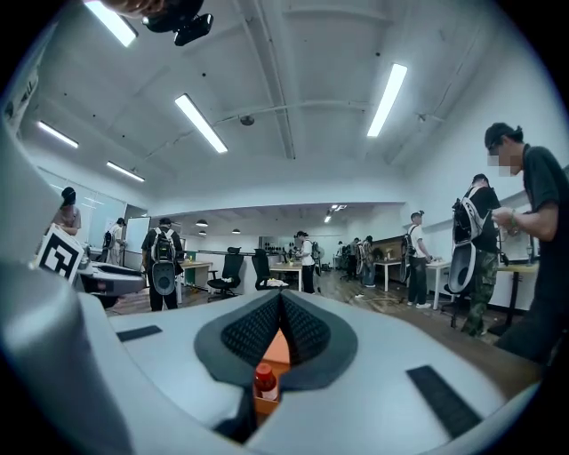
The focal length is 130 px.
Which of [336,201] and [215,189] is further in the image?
[215,189]

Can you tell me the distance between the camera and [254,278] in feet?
9.147

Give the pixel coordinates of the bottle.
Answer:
[264,382]

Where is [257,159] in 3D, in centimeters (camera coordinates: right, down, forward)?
(-69.8, -180.9, 341.4)

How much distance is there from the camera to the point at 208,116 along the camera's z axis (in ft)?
6.781

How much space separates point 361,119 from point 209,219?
6.398 meters

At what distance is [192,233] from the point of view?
5.973 metres

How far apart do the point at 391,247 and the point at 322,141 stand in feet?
12.554

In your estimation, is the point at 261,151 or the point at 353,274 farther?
the point at 353,274

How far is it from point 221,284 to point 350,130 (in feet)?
13.357

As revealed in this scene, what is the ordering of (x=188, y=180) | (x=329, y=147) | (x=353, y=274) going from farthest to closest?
(x=353, y=274)
(x=188, y=180)
(x=329, y=147)

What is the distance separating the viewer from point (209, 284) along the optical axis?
2245 millimetres

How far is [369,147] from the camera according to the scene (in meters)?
2.475

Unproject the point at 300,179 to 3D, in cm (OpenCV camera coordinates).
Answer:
(41.1, -110.0, 311.2)

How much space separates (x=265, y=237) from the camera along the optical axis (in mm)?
5623

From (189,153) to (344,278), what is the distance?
6.776 m

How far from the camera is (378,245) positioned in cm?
444.3

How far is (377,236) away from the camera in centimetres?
422.2
